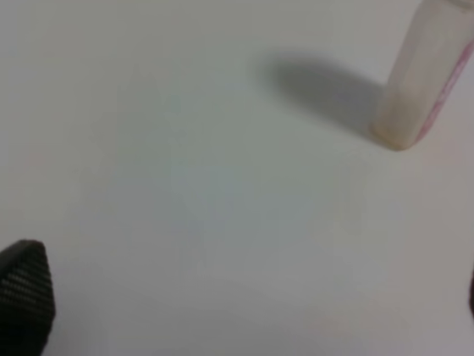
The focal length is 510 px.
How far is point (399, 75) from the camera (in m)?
0.385
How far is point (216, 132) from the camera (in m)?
0.437
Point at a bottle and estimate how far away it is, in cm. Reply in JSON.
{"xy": [454, 16], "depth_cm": 32.7}
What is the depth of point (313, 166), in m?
0.417
